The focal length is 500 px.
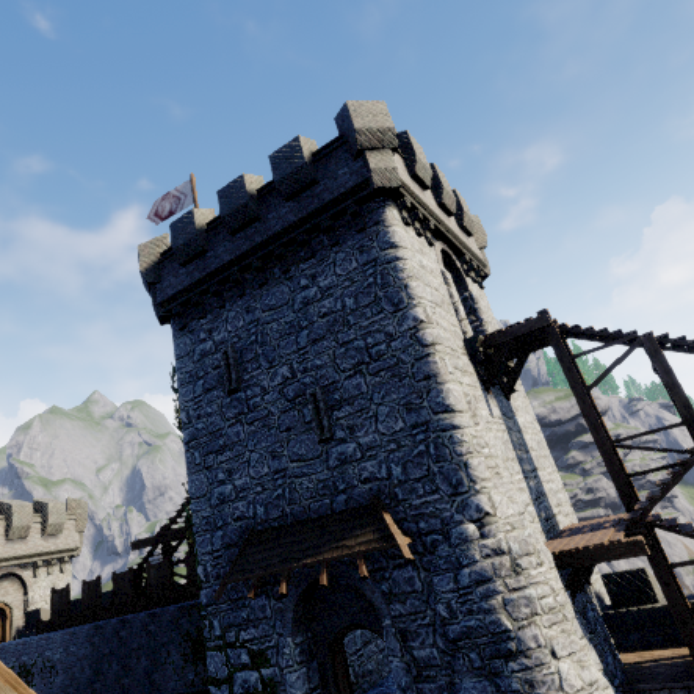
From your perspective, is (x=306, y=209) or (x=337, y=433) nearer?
(x=337, y=433)

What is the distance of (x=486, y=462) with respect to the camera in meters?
13.1

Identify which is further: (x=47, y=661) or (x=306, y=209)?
(x=47, y=661)

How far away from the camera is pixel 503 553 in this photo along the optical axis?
12044 millimetres

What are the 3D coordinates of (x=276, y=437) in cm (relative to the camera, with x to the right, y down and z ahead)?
(-220, 270, 1576)

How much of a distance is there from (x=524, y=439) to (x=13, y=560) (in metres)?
28.4

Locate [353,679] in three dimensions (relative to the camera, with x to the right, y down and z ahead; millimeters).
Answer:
(146, 11093, 18474)

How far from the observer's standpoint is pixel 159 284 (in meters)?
19.2

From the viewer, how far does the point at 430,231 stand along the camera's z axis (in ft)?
57.1

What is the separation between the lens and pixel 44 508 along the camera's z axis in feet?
102

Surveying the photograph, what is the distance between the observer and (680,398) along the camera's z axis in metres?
14.5

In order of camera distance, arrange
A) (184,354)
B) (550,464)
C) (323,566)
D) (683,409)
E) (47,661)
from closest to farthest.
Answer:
(323,566), (683,409), (184,354), (550,464), (47,661)

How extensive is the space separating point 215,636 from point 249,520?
3431 mm

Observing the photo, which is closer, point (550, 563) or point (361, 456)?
point (550, 563)

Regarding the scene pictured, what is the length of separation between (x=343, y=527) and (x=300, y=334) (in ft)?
18.6

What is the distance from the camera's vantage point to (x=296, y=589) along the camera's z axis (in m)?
14.5

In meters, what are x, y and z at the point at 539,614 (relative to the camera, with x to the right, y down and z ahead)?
(4.09, 5.64, 11.72)

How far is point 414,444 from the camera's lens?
1348 cm

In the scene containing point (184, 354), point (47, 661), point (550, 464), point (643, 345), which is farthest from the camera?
point (47, 661)

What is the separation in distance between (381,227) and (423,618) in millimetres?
10216

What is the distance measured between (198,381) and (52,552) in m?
21.5

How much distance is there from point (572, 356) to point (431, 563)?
7.64 meters

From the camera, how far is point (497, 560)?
12.0m
